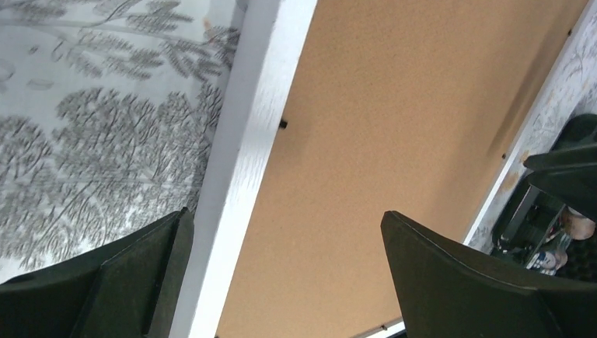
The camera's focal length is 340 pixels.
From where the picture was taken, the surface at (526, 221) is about 0.518 metres away.
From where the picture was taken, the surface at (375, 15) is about 0.175 metres away.
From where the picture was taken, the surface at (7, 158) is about 0.121 metres away.
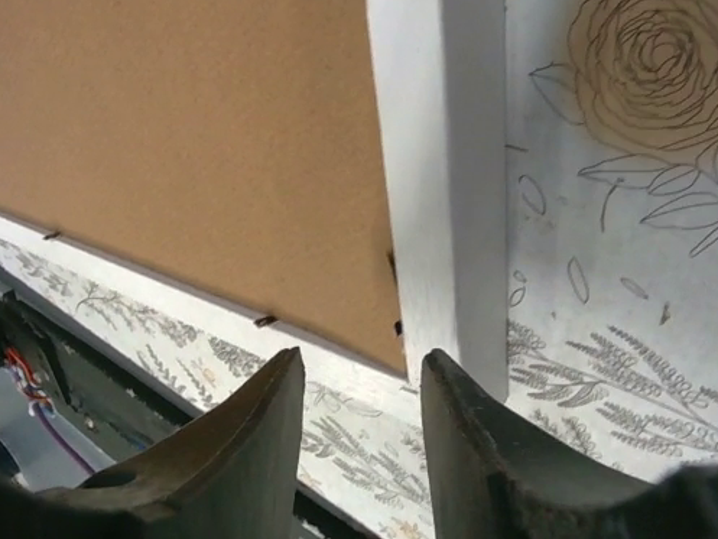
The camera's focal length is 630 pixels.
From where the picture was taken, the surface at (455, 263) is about 0.155 metres away.
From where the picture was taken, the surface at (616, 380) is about 0.163 metres away.
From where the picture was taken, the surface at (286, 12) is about 0.157 metres away.
